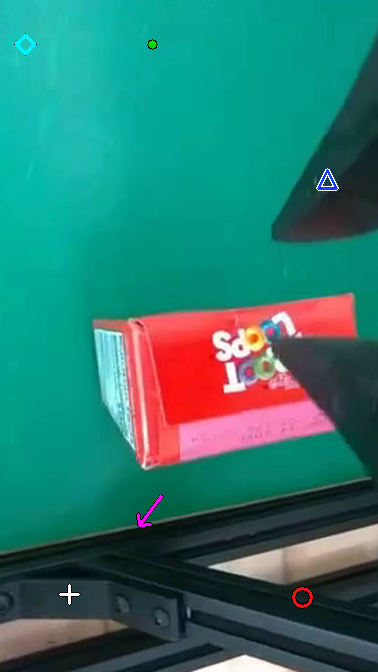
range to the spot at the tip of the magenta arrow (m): 0.238
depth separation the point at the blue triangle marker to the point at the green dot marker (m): 0.172
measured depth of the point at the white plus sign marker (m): 0.188
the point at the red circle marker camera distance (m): 0.165
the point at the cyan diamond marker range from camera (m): 0.228
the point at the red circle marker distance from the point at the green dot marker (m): 0.278
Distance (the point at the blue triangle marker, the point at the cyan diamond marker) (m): 0.223
